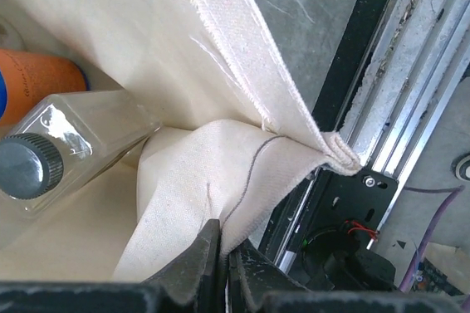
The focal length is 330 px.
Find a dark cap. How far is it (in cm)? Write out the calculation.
Location: (44, 154)
Opposite edges: (11, 135), (41, 195)
Apparent size = sqrt((41 - 11)^2 + (195 - 135)^2) = 67 px
Real size ≈ 3.4 cm
Distance from the camera = focal length * real size / apparent size = 330 * 3.4 / 67 = 16.7 cm
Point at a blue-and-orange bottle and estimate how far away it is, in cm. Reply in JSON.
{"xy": [19, 75], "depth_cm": 22.5}
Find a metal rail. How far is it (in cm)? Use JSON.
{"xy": [409, 92], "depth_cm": 32.0}
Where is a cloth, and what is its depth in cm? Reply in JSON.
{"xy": [210, 163], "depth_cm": 17.0}
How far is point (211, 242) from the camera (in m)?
0.111
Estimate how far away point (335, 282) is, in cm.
24.2
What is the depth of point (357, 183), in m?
0.342
